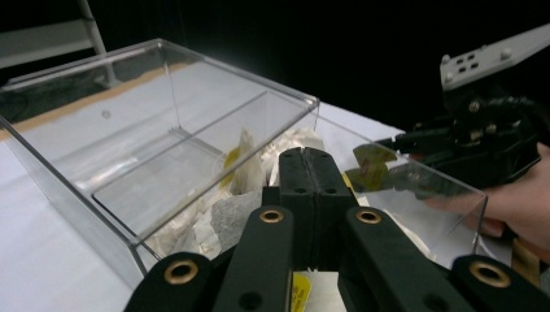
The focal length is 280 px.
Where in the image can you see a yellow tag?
[298,290]

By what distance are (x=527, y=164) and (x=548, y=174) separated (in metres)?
0.015

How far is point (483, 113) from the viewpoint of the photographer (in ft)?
0.764

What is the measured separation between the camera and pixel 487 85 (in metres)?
0.234

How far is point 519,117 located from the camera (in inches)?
8.86

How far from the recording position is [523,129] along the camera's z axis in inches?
8.88

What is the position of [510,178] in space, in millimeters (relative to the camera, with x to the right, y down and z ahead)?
(198, 19, 233)

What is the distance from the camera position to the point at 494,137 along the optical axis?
0.233m

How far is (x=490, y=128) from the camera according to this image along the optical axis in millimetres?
234

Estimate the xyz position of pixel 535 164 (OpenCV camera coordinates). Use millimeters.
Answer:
(216, 7, 230)

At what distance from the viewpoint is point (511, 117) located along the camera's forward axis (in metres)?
0.227

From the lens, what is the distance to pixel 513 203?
230mm
